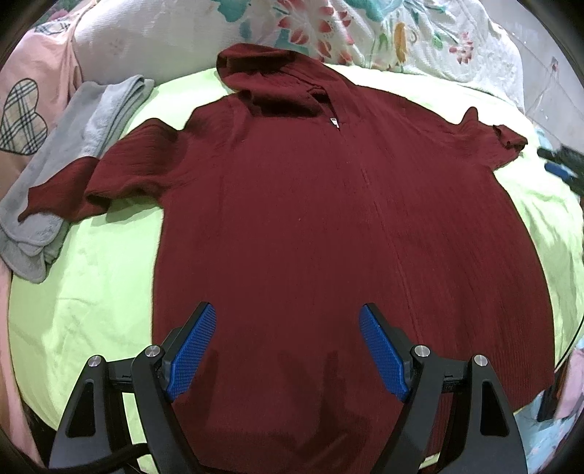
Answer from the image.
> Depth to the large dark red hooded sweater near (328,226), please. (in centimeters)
19.7 cm
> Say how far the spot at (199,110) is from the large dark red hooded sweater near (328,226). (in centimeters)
25.9 cm
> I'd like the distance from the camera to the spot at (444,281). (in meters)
0.167 m
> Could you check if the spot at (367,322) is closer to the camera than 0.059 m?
nope
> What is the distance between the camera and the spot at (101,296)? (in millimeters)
171 mm
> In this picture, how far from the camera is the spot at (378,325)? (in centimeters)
8.8 cm
